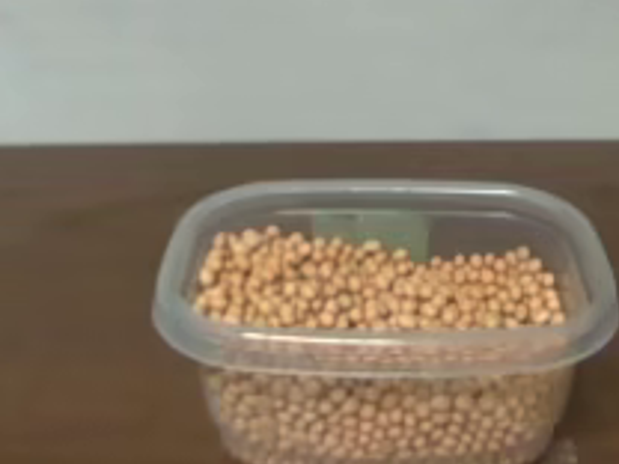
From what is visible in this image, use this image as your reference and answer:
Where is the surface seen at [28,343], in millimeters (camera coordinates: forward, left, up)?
(433, 121, -49)

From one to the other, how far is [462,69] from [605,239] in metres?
0.16

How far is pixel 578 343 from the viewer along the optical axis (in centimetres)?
30.4

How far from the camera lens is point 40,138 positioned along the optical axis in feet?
2.05

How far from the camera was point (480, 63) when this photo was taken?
59.8 cm

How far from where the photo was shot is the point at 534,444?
1.106ft

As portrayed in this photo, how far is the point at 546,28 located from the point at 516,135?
0.232 ft

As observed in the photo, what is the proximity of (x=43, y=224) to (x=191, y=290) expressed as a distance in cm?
21.3

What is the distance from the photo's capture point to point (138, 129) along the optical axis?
621 mm

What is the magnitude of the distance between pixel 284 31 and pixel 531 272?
275 millimetres

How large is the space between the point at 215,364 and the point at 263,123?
0.33 meters

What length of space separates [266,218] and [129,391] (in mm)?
90

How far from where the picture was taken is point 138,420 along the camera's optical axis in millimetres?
383

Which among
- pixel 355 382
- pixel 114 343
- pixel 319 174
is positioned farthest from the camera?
pixel 319 174

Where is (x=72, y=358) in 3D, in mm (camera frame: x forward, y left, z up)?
(422, 100, -55)

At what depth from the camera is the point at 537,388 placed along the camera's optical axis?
1.045 ft

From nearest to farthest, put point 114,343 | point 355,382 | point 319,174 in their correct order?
point 355,382 < point 114,343 < point 319,174

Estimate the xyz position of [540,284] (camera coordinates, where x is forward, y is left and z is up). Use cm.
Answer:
(36.8, -9.0, -2.0)

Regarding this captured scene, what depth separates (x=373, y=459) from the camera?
335 millimetres

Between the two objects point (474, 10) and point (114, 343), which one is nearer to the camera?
point (114, 343)

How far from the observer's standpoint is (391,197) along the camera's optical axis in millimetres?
395

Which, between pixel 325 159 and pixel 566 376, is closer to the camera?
pixel 566 376
